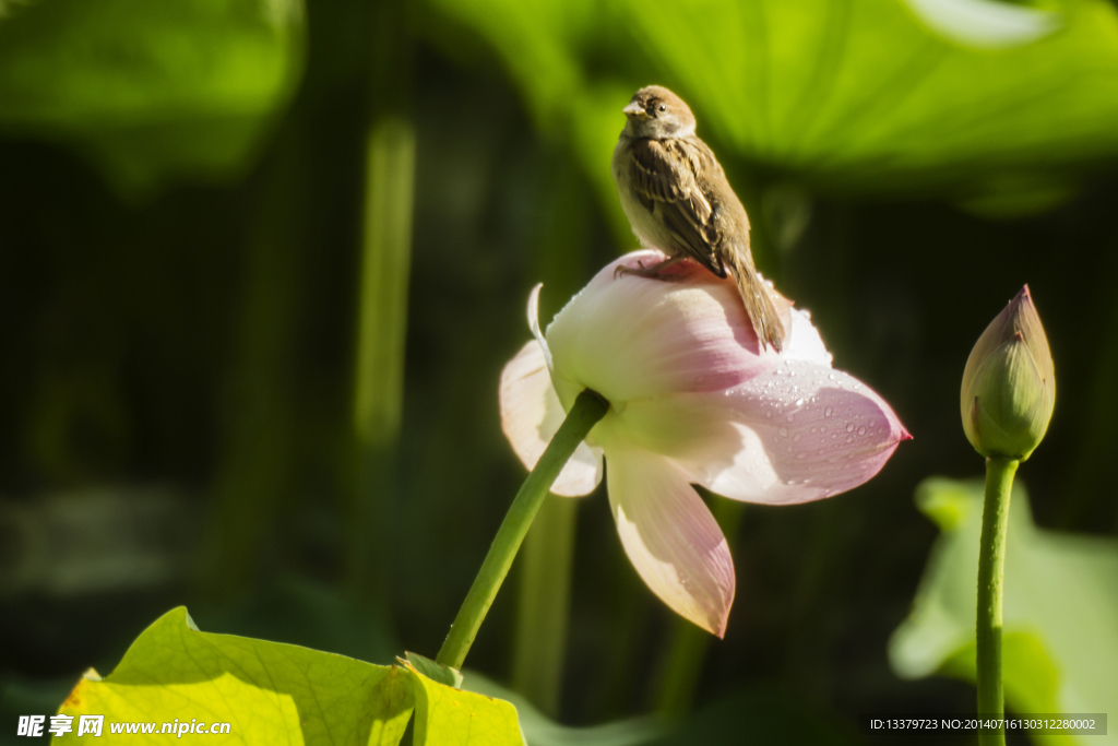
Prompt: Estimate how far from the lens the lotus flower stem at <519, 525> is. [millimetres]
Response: 460

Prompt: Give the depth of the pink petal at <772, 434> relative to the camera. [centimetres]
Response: 50.0

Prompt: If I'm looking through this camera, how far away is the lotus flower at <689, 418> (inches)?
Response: 19.8

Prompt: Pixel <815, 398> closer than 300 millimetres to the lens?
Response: No.

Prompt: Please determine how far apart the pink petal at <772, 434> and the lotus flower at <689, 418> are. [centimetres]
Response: 3.8

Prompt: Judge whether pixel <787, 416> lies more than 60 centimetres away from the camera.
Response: No.

